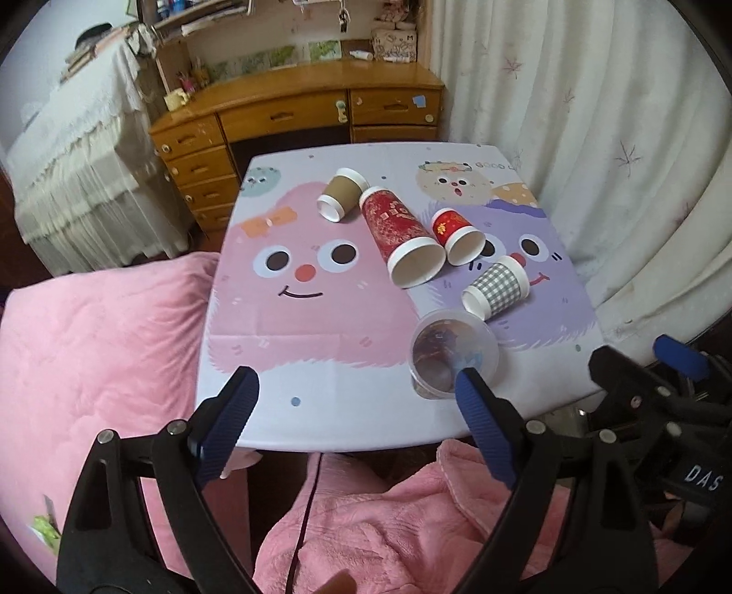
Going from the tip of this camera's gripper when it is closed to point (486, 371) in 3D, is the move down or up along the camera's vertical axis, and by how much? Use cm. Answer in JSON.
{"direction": "down", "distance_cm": 4.9}

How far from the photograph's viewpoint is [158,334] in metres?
0.544

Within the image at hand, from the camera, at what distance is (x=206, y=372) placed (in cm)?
37.3

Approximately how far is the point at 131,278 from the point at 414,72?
1.299 metres

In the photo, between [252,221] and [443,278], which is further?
[252,221]

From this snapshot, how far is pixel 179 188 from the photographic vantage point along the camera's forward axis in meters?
1.104

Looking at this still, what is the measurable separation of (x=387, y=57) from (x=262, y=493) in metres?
1.942

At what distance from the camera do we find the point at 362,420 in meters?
0.336

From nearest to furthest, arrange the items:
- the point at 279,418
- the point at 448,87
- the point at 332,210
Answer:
1. the point at 279,418
2. the point at 332,210
3. the point at 448,87

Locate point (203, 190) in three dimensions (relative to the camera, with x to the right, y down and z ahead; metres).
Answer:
(-0.745, -0.468, 1.146)

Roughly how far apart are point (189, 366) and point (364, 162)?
62.9cm

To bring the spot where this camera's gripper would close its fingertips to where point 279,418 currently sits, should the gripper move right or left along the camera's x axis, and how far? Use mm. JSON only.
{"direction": "left", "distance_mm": 106}

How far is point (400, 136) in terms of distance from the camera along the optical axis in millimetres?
1016

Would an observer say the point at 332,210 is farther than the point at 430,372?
Yes

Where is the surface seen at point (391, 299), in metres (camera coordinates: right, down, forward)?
(0.050, 0.017, 0.428)

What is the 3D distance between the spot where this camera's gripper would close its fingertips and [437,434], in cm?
26.5

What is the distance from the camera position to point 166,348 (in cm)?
53.5

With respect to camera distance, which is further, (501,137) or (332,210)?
(501,137)

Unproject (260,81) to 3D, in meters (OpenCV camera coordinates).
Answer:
(-0.443, -0.934, 0.960)

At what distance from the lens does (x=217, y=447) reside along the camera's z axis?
7.3 centimetres

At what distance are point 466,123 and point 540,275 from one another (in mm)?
628

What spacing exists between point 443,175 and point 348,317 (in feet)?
1.353

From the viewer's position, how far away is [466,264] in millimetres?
457

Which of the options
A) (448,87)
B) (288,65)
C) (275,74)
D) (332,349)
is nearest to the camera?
(332,349)

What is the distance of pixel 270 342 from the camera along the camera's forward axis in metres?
0.398

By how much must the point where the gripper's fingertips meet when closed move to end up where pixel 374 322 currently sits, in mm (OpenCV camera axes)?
(24, 16, 278)

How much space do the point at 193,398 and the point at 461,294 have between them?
1.920ft
